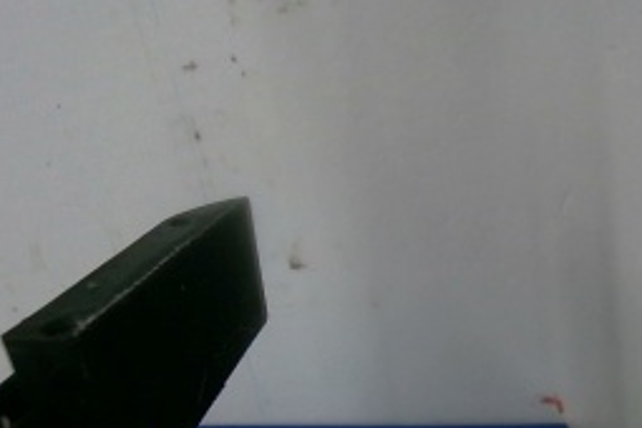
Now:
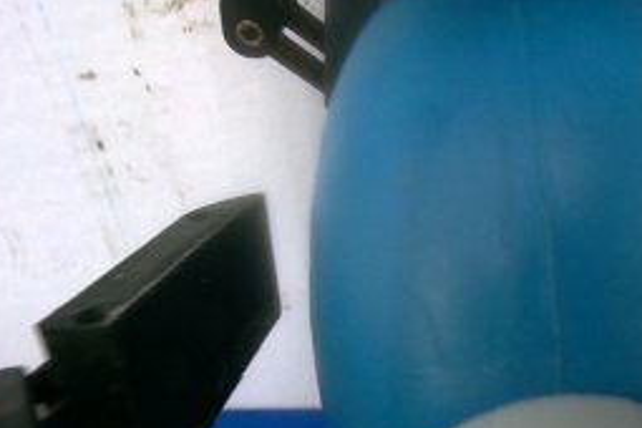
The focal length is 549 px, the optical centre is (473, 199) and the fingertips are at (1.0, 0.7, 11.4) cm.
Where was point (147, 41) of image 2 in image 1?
[244, 27]
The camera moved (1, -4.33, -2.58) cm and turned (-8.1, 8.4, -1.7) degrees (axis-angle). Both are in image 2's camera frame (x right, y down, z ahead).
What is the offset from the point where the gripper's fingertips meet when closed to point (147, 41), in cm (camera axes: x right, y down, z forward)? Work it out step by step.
Same point in image 1: (244, 27)
Lens distortion: small
Without the rotation = (244, 27) rotated by (8.1, -8.4, 1.7) degrees = (132, -90)
Shift in y = -90 − 41 = -131 px
Pixels from centre = -90 − 199 = -289 px
Depth = (focal length × move down − pixels from centre × move ahead) / shift = (549 × (-4.33) − (-289) × (-2.58)) / (-131) = (-2377.17 − 745.62) / (-131) = -3122.79 / (-131) = 23.8 cm
Right of the camera ≈ -14.3 cm
Down from the camera ≈ -7.0 cm
From the fingertips = (right, down, depth) − fingertips = (-14.3, -7.0, 23.8) − (1.0, 0.7, 11.4) = (-15.3, -7.7, 12.4) cm
Is that point where the fingertips would close? no
